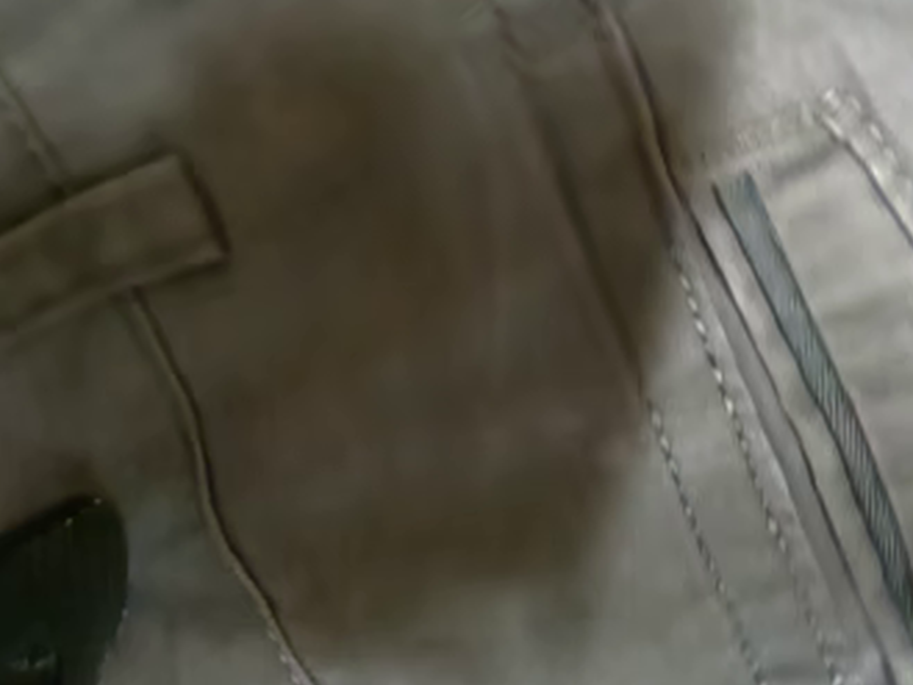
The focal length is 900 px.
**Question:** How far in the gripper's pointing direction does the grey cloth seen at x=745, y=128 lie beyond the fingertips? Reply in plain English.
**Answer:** The gripper's remaining advance to be level with the grey cloth seen at x=745, y=128 is 1.9 centimetres.

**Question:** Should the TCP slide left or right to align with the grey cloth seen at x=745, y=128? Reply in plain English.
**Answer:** The lateral correction needed for the grey cloth seen at x=745, y=128 is to the right.

